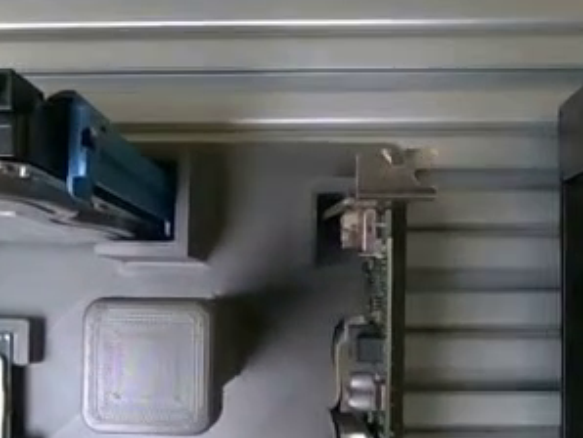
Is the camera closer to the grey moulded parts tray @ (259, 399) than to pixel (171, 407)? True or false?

false

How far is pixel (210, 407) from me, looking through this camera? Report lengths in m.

Depth: 0.162 meters.

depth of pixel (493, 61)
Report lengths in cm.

Its depth is about 31.2 centimeters.

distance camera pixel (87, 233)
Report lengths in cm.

About 24.9 centimeters from the camera.

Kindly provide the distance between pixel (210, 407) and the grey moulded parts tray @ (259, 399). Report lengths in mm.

About 140 millimeters.

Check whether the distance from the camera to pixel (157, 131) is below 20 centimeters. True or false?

false

